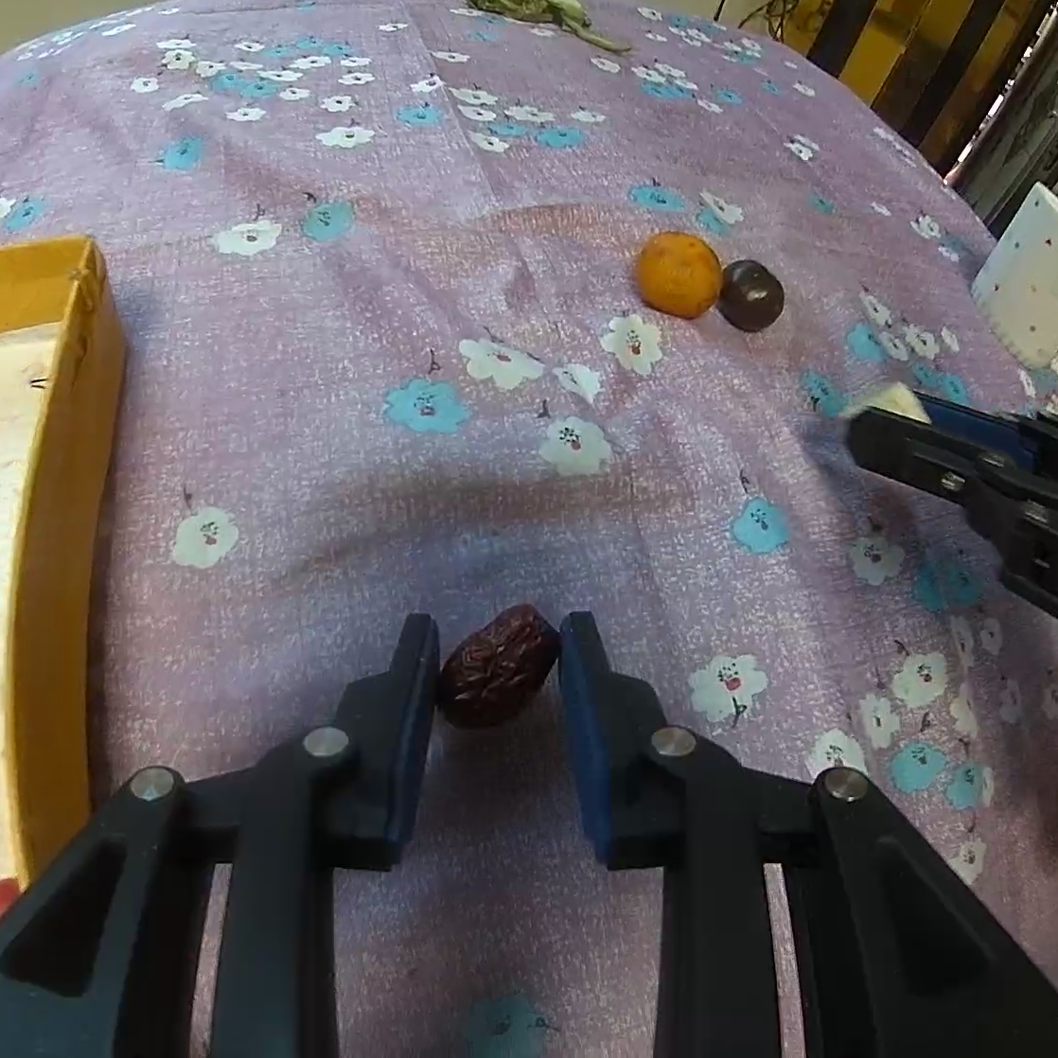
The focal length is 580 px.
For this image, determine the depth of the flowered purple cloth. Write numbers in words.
twenty centimetres

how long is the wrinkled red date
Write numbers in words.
three centimetres

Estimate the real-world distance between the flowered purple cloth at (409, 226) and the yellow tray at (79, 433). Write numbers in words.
fourteen centimetres

